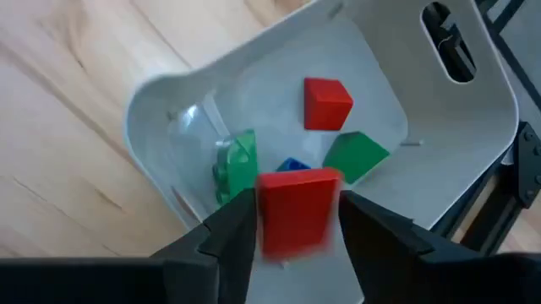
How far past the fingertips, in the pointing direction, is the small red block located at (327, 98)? Approximately 10.2 centimeters.
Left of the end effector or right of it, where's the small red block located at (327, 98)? From what I can see, right.
